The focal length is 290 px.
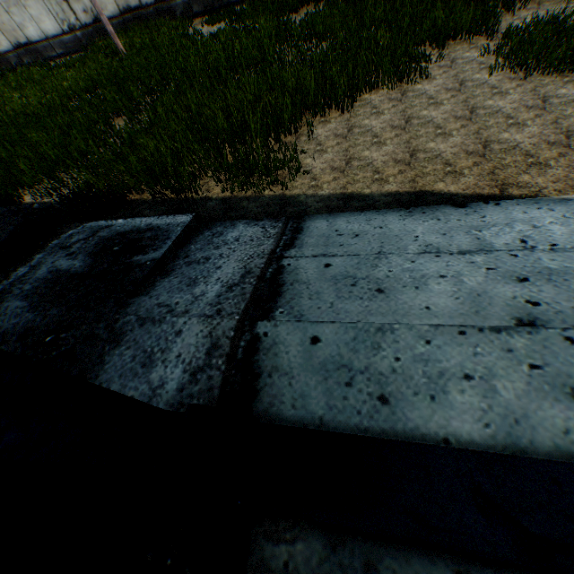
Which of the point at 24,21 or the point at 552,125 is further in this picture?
the point at 24,21

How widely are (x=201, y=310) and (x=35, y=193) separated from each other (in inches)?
255

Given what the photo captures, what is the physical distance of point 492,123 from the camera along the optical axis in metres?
4.53

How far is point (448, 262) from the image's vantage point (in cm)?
286

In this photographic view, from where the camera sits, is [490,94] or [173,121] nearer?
[490,94]

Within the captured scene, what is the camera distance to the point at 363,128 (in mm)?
5281

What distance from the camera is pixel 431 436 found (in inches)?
73.9

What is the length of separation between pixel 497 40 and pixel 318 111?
406cm

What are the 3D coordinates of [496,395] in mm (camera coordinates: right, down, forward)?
(1401, 729, 1920)

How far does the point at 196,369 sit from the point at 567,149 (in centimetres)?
543

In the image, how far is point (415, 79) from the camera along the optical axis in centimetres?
559

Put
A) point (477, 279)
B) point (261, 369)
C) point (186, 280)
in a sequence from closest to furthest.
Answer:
point (261, 369) < point (477, 279) < point (186, 280)

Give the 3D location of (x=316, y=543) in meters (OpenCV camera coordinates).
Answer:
(0.17, 1.53, 1.71)

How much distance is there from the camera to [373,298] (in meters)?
2.64

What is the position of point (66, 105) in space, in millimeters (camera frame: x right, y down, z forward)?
(-7738, -6383, 10086)

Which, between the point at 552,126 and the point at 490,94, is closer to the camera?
the point at 552,126

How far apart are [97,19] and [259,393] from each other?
68.1ft

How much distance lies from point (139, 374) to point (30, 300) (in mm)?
2305

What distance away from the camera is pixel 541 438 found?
1.75 metres

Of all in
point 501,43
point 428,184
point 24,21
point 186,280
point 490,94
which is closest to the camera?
point 186,280

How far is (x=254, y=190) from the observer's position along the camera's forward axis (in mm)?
4812

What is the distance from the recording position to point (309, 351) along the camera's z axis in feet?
7.87

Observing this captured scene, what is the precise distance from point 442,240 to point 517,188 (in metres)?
1.55
